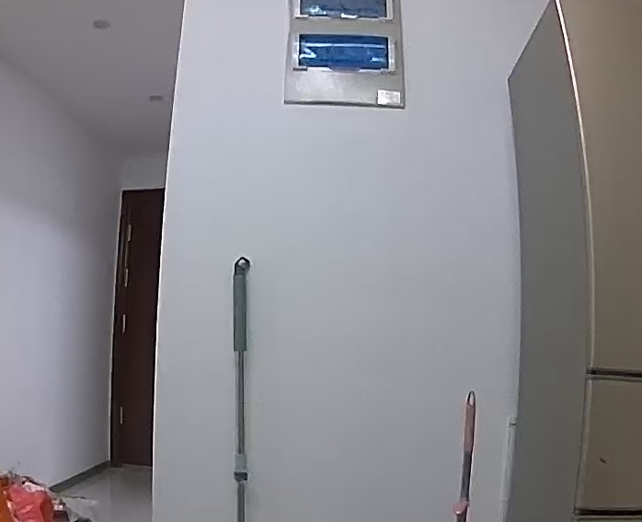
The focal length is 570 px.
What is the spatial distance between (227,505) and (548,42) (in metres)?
1.384

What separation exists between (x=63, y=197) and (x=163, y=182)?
103.1 centimetres

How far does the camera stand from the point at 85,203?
12.201 feet

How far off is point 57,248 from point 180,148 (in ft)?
7.126

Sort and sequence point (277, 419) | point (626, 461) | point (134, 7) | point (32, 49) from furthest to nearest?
point (32, 49), point (134, 7), point (277, 419), point (626, 461)

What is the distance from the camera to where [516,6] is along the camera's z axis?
159.3 centimetres

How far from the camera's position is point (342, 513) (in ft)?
4.436

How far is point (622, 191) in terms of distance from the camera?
96.0 centimetres

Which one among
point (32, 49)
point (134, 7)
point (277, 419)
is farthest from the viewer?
point (32, 49)

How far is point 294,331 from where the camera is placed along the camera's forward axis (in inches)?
56.89

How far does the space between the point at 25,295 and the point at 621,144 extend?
297.5 cm

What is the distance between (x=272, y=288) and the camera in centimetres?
146.8

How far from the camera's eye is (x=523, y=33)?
5.162 feet

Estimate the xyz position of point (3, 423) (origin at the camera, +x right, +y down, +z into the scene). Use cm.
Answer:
(-170.5, 80.6, 260.1)

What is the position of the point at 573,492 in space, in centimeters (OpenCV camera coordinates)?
(47.8, 39.2, 90.4)

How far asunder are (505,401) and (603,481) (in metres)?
0.513

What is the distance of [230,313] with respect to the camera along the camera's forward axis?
1.460m

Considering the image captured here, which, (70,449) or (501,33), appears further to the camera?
(70,449)

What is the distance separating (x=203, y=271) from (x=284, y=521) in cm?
69.6

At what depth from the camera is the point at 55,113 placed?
3216 millimetres

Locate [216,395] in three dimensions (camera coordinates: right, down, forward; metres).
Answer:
(-0.271, 0.346, 1.421)

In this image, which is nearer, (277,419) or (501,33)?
(277,419)

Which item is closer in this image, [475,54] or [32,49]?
[475,54]
